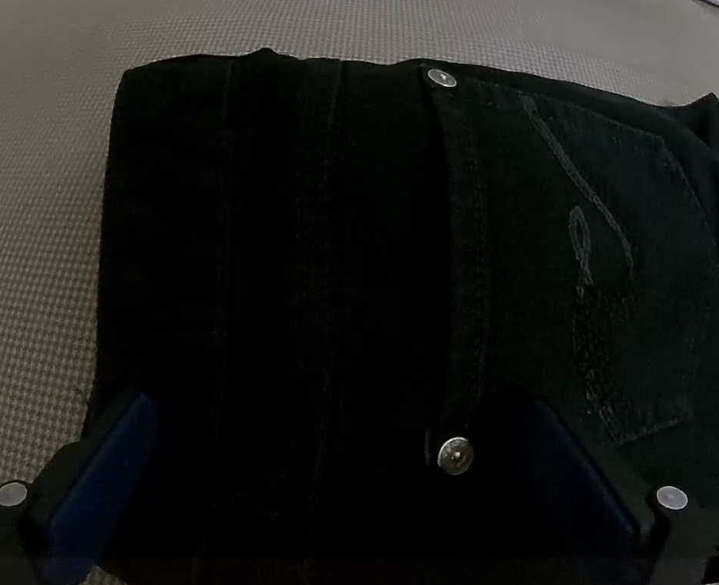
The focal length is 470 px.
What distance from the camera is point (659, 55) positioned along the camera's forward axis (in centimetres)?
24.7

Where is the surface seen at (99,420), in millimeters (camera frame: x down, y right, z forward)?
(28, -55, 87)

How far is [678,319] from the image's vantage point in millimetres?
130

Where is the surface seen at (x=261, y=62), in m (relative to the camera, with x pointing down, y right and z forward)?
(-0.068, -0.029, 0.126)

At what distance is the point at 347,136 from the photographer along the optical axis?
12.3 centimetres

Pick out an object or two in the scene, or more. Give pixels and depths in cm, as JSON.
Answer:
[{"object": "black pants", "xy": [338, 295], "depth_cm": 11.0}]

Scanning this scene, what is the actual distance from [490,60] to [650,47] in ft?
0.492

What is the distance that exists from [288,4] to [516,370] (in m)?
0.221

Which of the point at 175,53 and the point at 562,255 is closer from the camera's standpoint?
the point at 562,255

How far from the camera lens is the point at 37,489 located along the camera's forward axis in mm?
65

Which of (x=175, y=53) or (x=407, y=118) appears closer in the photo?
(x=407, y=118)

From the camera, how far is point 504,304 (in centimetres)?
11.6

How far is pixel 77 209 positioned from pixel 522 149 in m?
0.158

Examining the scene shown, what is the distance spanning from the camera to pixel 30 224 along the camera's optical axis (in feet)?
0.486

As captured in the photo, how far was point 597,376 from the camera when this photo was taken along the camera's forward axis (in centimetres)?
11.8

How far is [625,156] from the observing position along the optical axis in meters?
0.146

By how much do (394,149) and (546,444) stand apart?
84 millimetres

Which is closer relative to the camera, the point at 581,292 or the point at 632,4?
the point at 581,292
